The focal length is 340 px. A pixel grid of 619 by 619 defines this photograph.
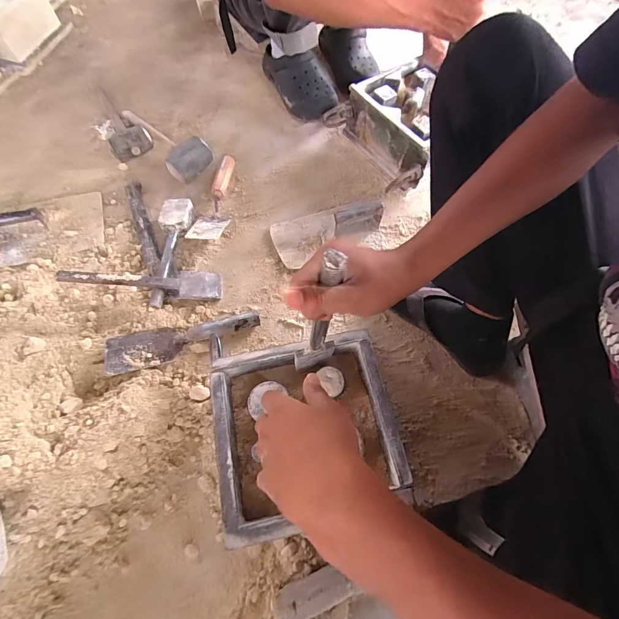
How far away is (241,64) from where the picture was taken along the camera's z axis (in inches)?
37.19

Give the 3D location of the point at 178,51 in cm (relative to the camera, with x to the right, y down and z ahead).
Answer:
(-37.2, -73.0, 96.7)

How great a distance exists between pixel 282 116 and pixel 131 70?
43.3 cm

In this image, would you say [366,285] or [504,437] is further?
[504,437]

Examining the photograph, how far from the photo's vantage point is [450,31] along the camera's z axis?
1.866ft

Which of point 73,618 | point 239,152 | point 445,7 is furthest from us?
point 239,152

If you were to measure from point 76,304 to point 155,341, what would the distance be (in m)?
0.194

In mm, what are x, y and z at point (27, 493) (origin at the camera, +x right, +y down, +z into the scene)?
(-397, 259, 482)

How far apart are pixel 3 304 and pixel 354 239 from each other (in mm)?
668

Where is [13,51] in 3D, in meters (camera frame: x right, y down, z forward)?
(-0.761, -0.663, 0.879)

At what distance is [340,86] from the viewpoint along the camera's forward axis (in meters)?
0.900

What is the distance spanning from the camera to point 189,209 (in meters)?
0.726

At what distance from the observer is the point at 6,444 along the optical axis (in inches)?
18.92

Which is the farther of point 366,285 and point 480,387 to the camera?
point 480,387

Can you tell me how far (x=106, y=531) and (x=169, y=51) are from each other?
3.814ft

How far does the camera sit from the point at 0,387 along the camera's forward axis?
51.8 cm

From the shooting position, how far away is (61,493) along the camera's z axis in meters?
0.495

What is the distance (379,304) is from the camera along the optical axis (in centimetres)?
30.0

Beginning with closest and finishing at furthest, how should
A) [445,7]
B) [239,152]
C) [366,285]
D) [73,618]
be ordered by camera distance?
[366,285] → [73,618] → [445,7] → [239,152]

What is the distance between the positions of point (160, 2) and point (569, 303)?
1.383 meters

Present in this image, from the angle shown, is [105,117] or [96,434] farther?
[105,117]

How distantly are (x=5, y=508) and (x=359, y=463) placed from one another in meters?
0.554

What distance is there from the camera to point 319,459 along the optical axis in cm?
22.0
